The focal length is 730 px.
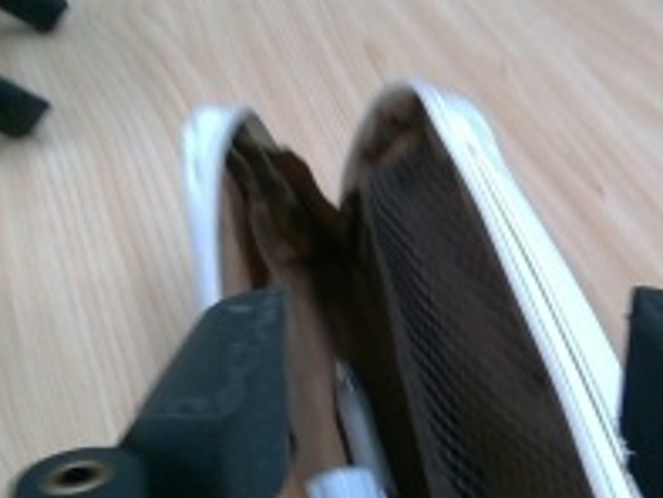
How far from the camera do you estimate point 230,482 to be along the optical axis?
0.236 ft

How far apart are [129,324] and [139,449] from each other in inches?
8.79

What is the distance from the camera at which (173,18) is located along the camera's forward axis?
0.418 metres

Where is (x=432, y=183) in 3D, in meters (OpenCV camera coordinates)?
(0.029, -0.018, 0.209)

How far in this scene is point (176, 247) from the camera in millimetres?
313

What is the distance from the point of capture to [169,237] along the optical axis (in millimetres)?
315

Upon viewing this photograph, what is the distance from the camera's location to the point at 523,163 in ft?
1.131

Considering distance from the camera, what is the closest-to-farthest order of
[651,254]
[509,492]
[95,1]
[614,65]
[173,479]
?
[173,479] → [509,492] → [651,254] → [614,65] → [95,1]

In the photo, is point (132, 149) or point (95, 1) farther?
point (95, 1)

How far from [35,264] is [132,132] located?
0.274 feet

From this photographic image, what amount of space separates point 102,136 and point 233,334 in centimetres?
29.2

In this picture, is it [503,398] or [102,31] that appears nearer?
[503,398]

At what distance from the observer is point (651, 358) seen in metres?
0.085

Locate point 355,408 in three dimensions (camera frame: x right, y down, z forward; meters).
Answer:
(0.008, 0.053, 0.241)

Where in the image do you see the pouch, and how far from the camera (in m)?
[476,385], 0.187 m

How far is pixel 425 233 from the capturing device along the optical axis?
21.1 cm

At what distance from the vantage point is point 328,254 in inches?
11.00

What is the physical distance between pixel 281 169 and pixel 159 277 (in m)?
0.083
